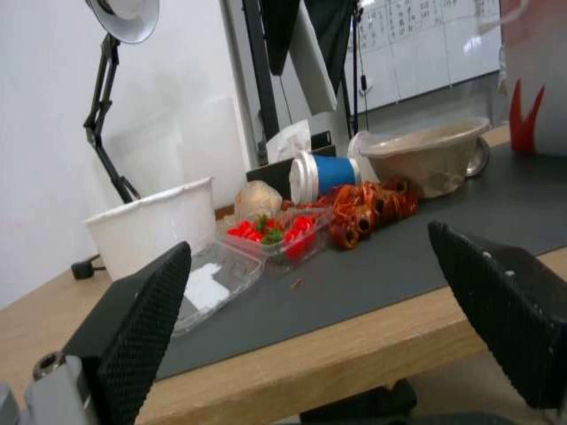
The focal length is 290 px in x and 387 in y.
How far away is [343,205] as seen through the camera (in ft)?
1.239

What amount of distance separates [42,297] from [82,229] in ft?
0.980

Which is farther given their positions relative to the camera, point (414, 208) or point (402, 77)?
point (402, 77)

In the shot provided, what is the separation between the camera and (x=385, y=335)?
18.7cm

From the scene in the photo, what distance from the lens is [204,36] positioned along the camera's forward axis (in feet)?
2.511

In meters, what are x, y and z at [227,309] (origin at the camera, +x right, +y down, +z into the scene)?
(-0.057, 0.067, 0.279)

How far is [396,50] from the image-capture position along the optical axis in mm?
2523

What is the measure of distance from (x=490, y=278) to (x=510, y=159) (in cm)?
51.8

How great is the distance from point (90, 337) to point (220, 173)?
0.720 m

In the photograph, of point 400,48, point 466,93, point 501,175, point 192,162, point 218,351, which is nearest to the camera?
point 218,351

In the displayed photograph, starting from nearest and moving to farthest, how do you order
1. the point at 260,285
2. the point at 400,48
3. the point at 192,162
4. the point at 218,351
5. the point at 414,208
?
the point at 218,351 < the point at 260,285 < the point at 414,208 < the point at 192,162 < the point at 400,48

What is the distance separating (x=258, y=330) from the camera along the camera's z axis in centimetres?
23.3

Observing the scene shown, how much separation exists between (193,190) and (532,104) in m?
0.524

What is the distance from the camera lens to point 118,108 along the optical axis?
2.543ft

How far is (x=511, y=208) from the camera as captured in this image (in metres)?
0.303

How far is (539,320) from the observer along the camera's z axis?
0.225 feet

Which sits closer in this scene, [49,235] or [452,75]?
[49,235]

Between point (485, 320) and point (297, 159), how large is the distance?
0.452 m

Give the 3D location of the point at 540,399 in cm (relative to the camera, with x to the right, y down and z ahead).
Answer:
(6.3, 3.4, 7.1)

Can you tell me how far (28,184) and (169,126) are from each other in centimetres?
41.3

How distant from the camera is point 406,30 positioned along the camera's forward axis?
8.215 ft

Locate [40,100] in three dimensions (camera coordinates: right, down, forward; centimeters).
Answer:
(-65.7, -23.5, 75.6)

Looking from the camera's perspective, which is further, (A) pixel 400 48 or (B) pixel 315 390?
(A) pixel 400 48
